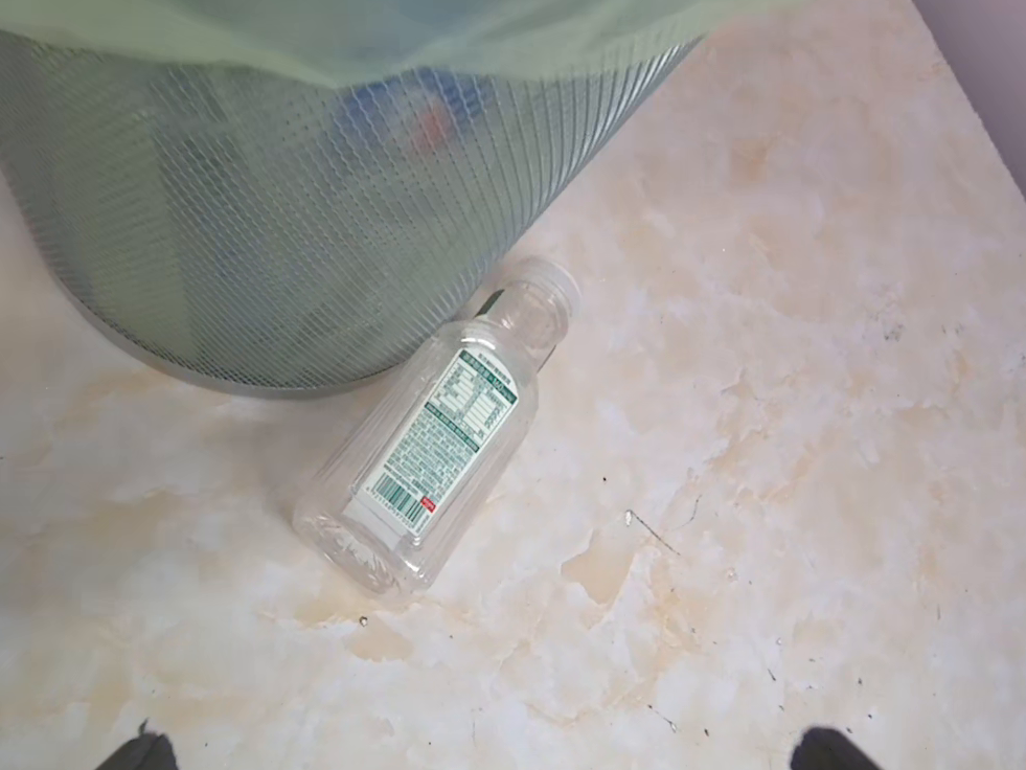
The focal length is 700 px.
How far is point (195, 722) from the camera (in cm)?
25.5
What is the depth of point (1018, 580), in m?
0.448
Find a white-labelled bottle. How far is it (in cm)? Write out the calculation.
Pixel: (386, 508)
Edge pixels: (394, 374), (507, 462)
Size in the image = √((507 − 394)² + (462 − 374)²) = 143 px
Physical size ≈ 5.5 cm
Depth = focal length × physical size / size in the image = 700 × 5.5 / 143 = 26.9 cm
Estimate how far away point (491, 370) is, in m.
0.284
